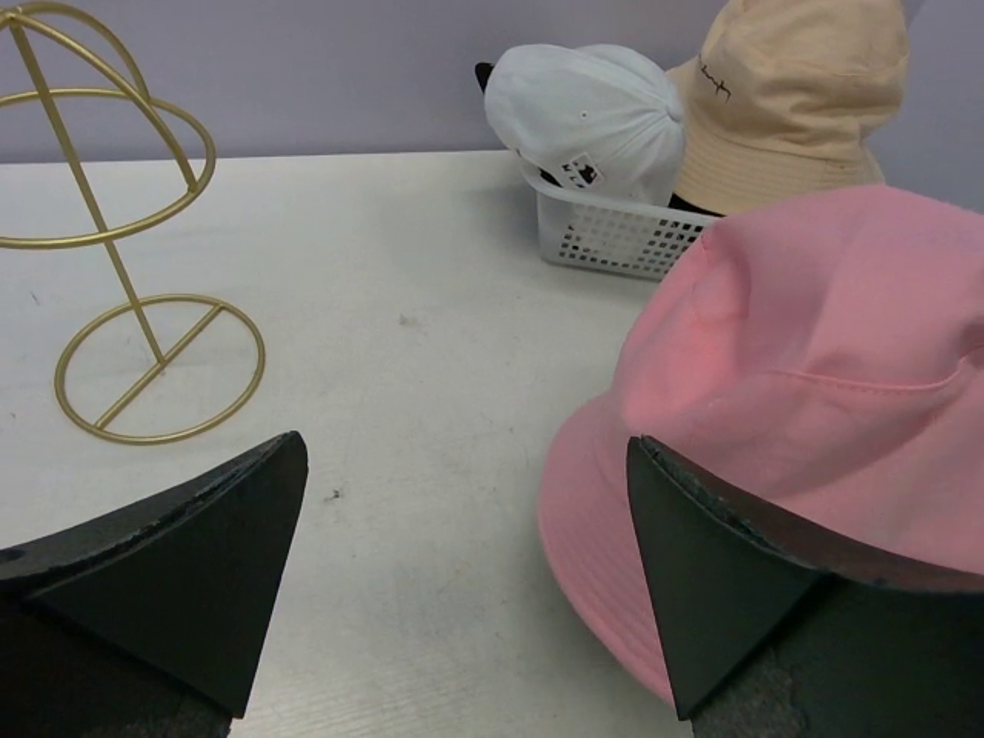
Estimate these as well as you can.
If this photo were flipped vertically, which side of the white cap at column 592, row 114 would the tan hat at column 787, row 88 appear on, right or left? right
Suppose the white cap at column 592, row 114 is moved to where the pink hat at column 804, row 357 now sits. Which way does it go in the image, right or left? right
